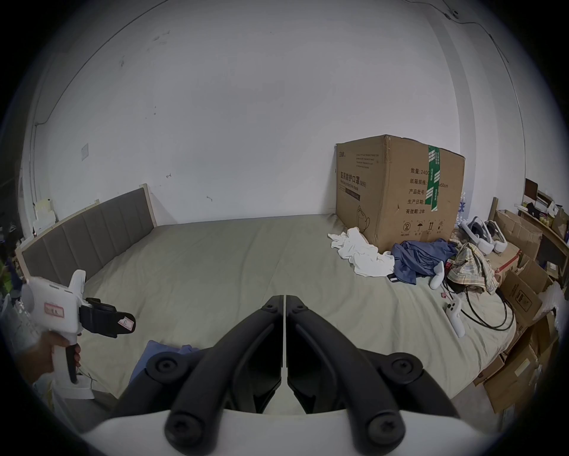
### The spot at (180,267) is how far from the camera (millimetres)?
644 mm, roughly.

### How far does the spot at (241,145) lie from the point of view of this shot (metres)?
It's 1.027 m away.

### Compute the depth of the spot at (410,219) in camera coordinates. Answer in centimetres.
I'd estimate 57.7 cm.

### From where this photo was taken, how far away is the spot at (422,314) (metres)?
That's 0.343 m.

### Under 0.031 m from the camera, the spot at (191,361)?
No

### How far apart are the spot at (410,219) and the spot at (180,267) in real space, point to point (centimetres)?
Somewhere around 100.6 cm.

